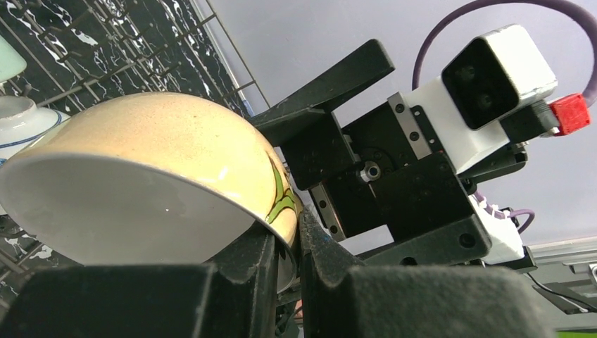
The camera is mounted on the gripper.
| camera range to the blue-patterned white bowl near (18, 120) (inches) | 8.8 |
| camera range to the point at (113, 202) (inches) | 5.9 |
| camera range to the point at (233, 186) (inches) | 3.6 |
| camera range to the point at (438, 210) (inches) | 6.9 |
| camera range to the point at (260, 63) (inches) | 29.8 |
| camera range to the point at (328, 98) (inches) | 7.1 |
